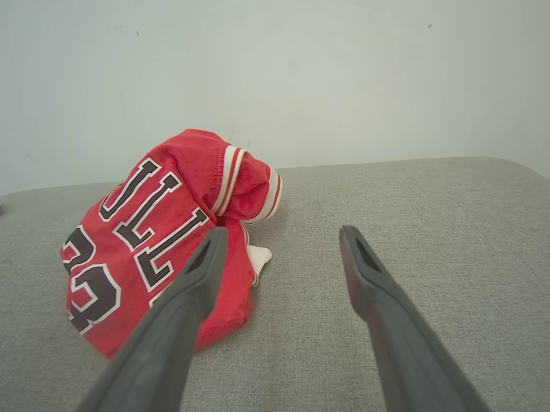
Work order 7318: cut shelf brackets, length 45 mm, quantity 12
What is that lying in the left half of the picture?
It's a crumpled red sports jersey with large white letters.

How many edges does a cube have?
Twelve edges

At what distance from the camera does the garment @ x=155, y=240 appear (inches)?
8.2 inches

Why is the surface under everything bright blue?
The surface isn't bright blue; it's a plain grey.

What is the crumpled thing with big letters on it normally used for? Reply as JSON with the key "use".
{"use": "wearing on the upper body, often for sport or to support a team"}

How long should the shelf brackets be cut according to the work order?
The shelf brackets should be cut to 45 mm.

